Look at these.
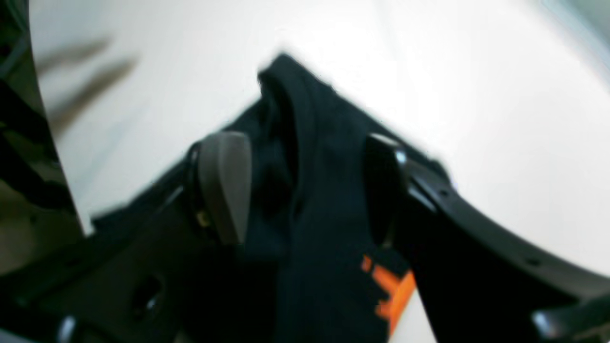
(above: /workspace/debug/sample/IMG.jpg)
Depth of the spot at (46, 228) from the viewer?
In this image, the depth of the spot at (46, 228) is roughly 0.894 metres.

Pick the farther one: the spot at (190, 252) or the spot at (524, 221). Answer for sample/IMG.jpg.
Of the two, the spot at (190, 252) and the spot at (524, 221), the farther is the spot at (524, 221).

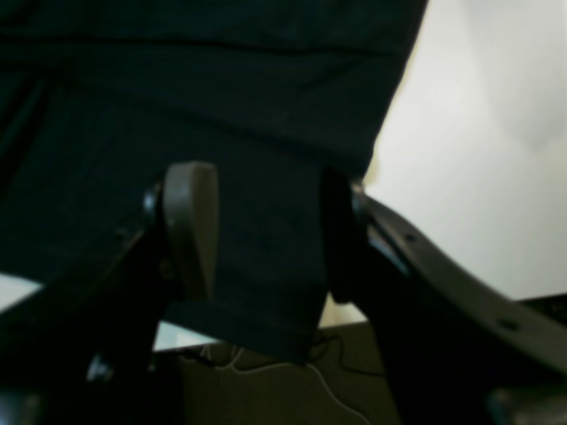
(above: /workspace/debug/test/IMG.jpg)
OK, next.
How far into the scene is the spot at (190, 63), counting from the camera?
The camera is separated from the spot at (190, 63) by 0.184 metres.

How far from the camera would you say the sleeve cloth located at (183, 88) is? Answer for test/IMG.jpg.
The estimated depth of the sleeve cloth located at (183, 88) from the camera is 0.181 metres.

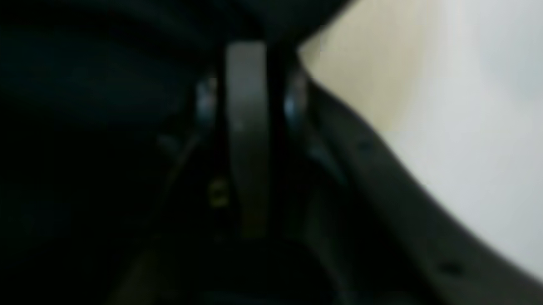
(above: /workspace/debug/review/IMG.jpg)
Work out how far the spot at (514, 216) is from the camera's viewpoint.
Along the camera's viewing axis, the spot at (514, 216) is 0.193 metres out.

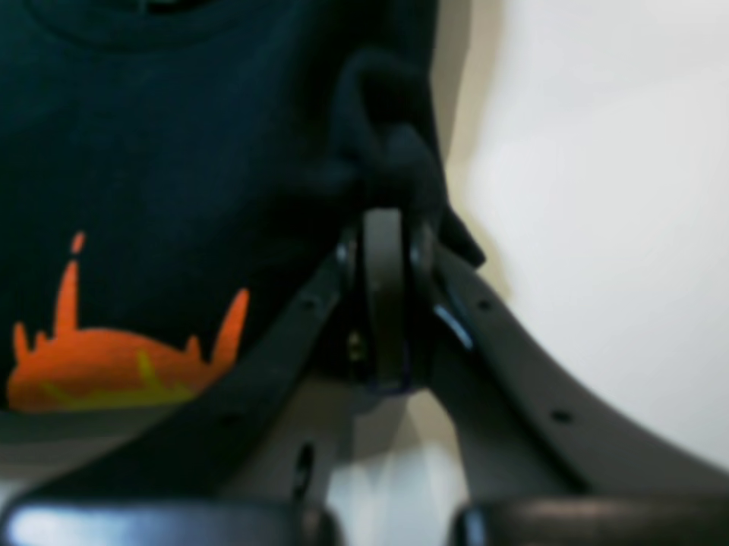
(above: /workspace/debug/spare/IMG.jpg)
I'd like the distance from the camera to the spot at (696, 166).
The depth of the spot at (696, 166) is 0.125 metres.

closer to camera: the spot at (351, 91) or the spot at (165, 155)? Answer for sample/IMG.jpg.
Of the spot at (351, 91) and the spot at (165, 155), the shallower in depth is the spot at (165, 155).

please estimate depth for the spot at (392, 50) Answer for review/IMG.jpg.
The spot at (392, 50) has a depth from the camera of 0.175 metres.

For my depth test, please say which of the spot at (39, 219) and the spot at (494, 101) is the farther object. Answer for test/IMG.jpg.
Looking at the spot at (39, 219) and the spot at (494, 101), the one further back is the spot at (494, 101).

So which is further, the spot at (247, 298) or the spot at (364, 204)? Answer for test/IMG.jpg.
Ranking the spot at (247, 298) and the spot at (364, 204) by depth, the farther comes out as the spot at (247, 298).

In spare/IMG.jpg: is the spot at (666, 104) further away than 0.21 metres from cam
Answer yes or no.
No.

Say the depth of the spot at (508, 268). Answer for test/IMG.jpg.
The z-distance from the camera to the spot at (508, 268) is 0.199 metres.

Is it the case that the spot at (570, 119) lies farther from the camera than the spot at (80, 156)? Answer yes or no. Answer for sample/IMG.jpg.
Yes.

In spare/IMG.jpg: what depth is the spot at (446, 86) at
By my estimate, the spot at (446, 86) is 0.161 metres from the camera.

